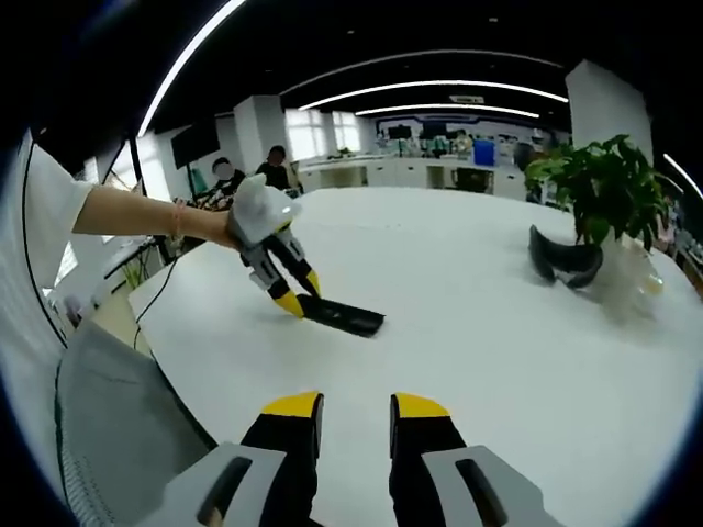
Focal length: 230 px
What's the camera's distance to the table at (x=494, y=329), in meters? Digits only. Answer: 0.265
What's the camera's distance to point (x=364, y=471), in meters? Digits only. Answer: 0.152
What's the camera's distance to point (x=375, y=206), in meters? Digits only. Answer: 0.796
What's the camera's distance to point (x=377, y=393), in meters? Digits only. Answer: 0.223
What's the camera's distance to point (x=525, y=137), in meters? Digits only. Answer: 2.919
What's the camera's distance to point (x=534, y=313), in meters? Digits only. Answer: 0.271
